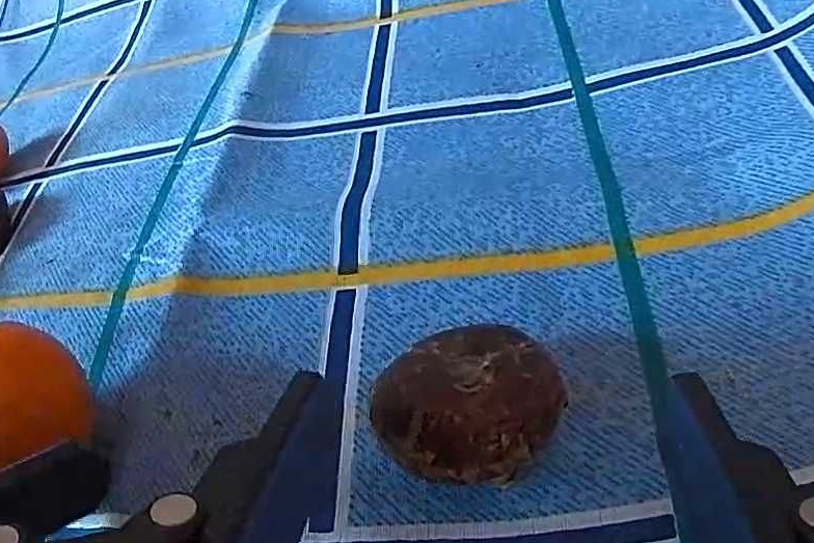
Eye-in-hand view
<question>Can the hand, opened 0.055 meters, get around the round brown fruit near (470, 405)? (Y/N)</question>
<answer>Y.</answer>
<question>Length of the straight line joining the smooth orange near (15, 396) and the round brown fruit near (470, 405)? Measure in m. No need to be exact.</question>
<answer>Around 0.10 meters.</answer>
